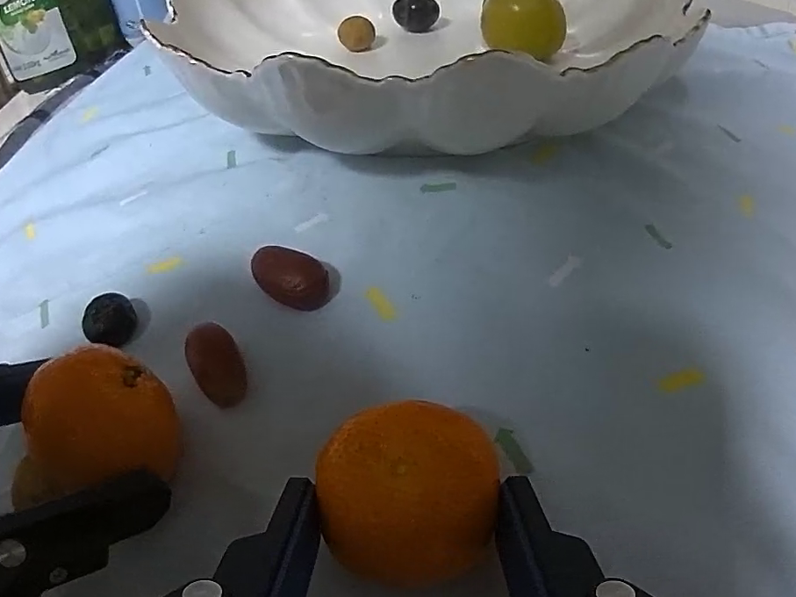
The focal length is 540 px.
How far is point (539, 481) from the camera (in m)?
0.14
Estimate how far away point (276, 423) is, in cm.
15.7
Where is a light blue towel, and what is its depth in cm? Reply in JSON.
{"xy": [704, 320], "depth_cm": 16.6}
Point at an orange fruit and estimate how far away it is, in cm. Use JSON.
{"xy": [406, 475], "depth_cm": 11.0}
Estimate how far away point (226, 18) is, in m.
0.28
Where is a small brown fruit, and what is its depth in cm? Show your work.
Location: (290, 276)
Endpoints: (281, 303), (298, 251)
Apparent size = √((298 − 281)² + (303 − 251)²) = 55 px
Real size ≈ 1.9 cm
Distance = focal length × real size ÷ apparent size = 540 × 1.9 ÷ 55 = 18.7 cm
